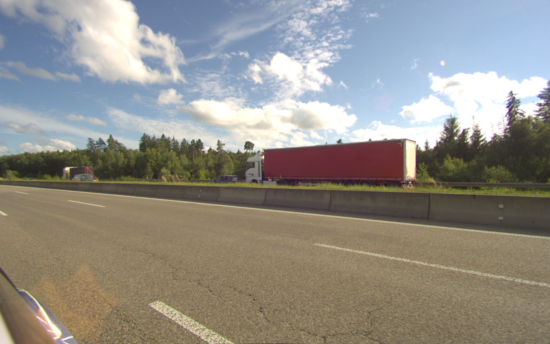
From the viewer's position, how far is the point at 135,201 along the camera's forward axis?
16.8 m

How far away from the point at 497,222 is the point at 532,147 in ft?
201

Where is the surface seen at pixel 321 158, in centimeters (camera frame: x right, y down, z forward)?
(439, -101, 2457)

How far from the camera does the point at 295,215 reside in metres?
10.2

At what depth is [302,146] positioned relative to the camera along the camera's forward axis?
25922 mm

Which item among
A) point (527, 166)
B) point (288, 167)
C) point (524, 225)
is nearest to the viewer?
point (524, 225)

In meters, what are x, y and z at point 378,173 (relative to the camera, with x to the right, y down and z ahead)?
(8.07, 0.18, 21.39)

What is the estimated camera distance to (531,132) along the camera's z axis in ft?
169

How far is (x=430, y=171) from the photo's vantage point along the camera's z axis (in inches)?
751

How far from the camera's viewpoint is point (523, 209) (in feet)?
24.7

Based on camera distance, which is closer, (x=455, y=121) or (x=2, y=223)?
(x=2, y=223)

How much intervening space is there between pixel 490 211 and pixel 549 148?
6219cm

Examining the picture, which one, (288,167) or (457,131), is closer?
(288,167)

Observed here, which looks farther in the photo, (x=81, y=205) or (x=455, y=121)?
(x=455, y=121)

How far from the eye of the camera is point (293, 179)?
2687 cm

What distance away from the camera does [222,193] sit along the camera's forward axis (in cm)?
1562

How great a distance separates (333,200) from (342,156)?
41.9 ft

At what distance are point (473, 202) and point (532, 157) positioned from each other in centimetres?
6198

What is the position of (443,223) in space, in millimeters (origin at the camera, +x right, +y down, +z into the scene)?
(4902, 1451, 8112)

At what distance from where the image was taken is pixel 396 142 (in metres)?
20.6

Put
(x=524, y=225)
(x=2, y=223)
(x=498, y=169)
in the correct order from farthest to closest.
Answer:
(x=498, y=169), (x=2, y=223), (x=524, y=225)

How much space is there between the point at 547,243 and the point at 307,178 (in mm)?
19989

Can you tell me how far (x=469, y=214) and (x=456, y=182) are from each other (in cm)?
1824
